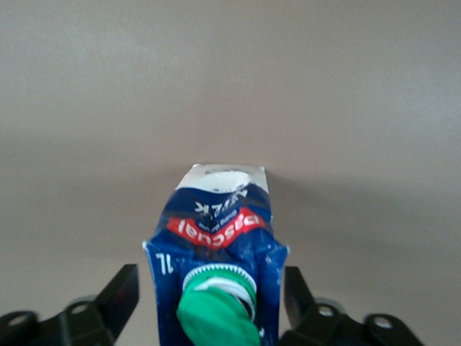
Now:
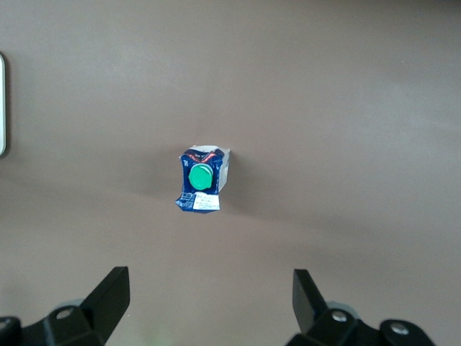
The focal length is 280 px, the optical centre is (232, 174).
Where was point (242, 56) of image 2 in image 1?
out of view
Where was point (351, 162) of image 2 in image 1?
out of view
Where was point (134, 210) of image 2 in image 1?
[96, 285]
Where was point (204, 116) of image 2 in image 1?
[211, 107]
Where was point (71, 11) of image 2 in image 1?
out of view
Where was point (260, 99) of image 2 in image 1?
[320, 66]
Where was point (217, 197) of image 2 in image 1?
out of view
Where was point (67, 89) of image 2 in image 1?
out of view
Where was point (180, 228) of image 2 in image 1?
hidden
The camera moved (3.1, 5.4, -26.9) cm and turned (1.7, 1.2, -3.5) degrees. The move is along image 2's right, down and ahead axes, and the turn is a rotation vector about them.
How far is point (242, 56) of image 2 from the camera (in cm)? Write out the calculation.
In image 1: out of view, so can't triangulate
Depth ≈ 53.1 cm
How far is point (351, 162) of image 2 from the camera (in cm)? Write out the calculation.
In image 1: out of view, so can't triangulate
Depth ≈ 56.0 cm
